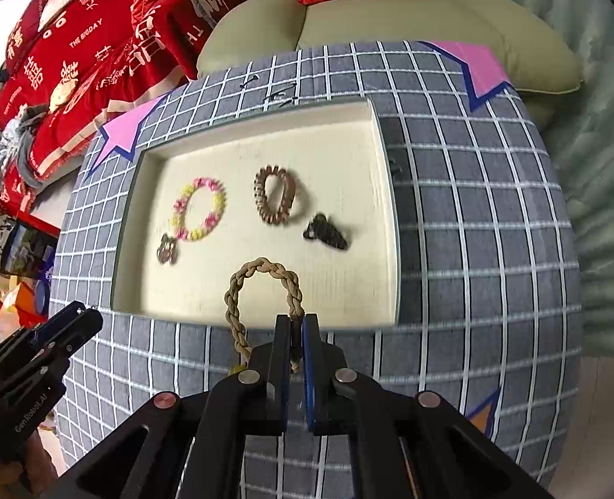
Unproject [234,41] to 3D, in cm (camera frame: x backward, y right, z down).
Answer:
(-46.9, -15.8, -47.6)

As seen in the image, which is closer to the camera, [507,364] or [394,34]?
[507,364]

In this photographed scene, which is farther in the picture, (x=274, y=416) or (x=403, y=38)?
(x=403, y=38)

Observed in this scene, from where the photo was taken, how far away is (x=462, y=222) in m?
0.213

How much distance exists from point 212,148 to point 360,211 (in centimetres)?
19.2

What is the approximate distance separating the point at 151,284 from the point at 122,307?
46mm

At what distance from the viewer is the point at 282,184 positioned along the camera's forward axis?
0.835ft

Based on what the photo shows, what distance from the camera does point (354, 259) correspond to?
0.224 metres

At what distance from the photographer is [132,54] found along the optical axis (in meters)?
0.549

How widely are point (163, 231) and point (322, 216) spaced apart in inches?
7.26

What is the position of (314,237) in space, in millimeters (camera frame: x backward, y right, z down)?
(-232, 6, -10)

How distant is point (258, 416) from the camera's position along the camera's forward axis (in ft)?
0.202

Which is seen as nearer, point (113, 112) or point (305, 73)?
point (305, 73)

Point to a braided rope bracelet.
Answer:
(257, 294)

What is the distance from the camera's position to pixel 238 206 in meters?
0.262

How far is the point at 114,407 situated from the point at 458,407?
390 mm

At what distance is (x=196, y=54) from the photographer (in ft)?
2.002

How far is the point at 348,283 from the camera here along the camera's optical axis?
220mm
